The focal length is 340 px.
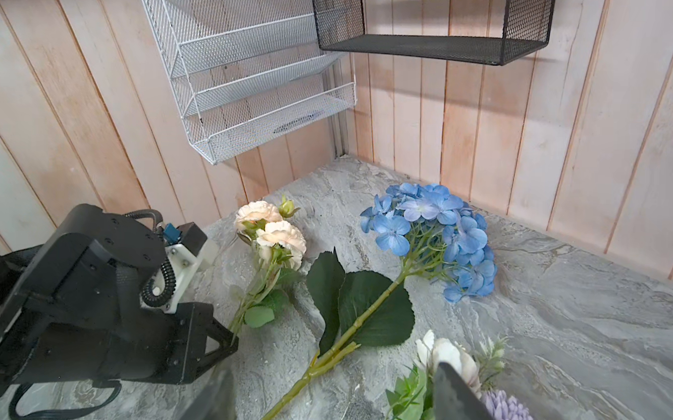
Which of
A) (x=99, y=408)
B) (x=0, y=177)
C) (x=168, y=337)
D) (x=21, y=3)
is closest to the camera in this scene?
(x=168, y=337)

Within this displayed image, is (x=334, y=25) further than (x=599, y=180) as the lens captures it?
Yes

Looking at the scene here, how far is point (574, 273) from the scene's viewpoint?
17.65 inches

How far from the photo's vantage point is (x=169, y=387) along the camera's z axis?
39.5cm

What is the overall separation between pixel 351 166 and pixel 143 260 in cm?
56.5

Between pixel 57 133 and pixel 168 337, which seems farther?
pixel 57 133

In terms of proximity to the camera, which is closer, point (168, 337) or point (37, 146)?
point (168, 337)

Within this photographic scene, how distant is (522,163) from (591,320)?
237mm

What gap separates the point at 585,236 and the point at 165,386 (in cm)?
59.6

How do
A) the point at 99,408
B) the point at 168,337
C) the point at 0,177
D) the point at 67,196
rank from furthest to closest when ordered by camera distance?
the point at 67,196 > the point at 0,177 > the point at 99,408 > the point at 168,337

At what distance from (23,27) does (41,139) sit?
0.489 feet

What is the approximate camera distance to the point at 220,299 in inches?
19.42

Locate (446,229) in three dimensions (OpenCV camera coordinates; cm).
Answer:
(12.1, 1.9, 37.8)

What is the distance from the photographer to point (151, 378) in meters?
0.31

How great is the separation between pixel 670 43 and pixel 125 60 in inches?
28.80

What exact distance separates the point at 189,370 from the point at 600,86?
55.3 cm

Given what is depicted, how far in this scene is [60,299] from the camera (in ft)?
0.76

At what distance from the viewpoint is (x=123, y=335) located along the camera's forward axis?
27.5cm

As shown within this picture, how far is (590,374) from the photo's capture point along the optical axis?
348 millimetres

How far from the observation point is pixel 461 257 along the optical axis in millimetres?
386

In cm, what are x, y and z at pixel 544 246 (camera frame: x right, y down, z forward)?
(29.9, 4.8, 49.4)

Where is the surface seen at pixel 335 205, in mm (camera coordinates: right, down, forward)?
(-3, -9, 649)

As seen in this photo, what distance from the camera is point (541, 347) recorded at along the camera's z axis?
376mm
